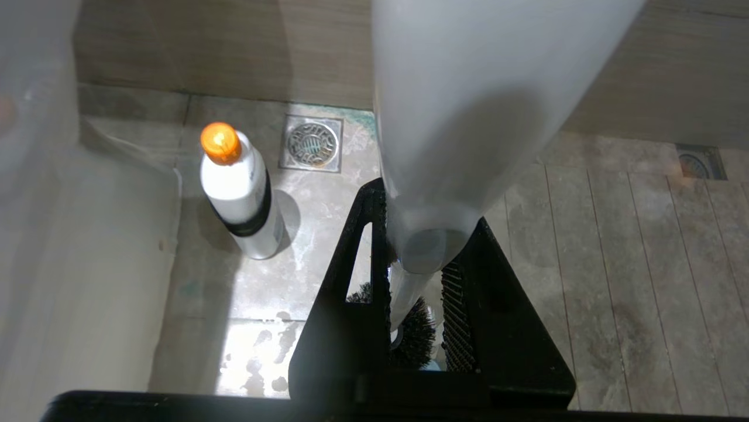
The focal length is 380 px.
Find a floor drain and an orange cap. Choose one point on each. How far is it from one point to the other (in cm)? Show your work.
Floor drain: at (311, 144), depth ≈ 64.6 cm
Orange cap: at (219, 141), depth ≈ 32.1 cm
Difference across the image ≈ 5.9 cm
Depth difference = 64.6 - 32.1 = 32.5 cm
Total distance = sqrt(difference across the image^2 + depth difference^2) = sqrt(5.9^2 + 32.5^2) = 33.0 cm
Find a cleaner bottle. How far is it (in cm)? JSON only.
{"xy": [235, 179], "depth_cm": 34.9}
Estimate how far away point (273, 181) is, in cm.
61.3
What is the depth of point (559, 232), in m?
0.630
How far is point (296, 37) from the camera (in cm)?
52.6
